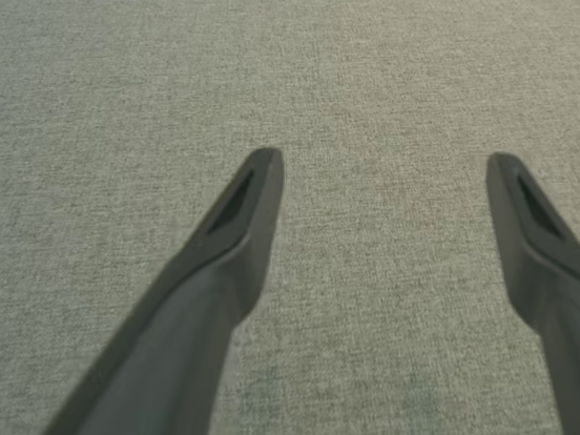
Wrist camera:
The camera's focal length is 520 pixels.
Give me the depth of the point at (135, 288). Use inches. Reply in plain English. The depth of the point at (135, 288) is 6.6 in.
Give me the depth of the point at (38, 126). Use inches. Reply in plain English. The depth of the point at (38, 126) is 8.4 in.
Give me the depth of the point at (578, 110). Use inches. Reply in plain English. The depth of the point at (578, 110) is 8.1 in.
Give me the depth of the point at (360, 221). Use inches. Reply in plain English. The depth of the point at (360, 221) is 7.0 in.
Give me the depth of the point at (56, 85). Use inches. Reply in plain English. The depth of the point at (56, 85) is 9.0 in.
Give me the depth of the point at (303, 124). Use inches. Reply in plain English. The depth of the point at (303, 124) is 8.2 in.
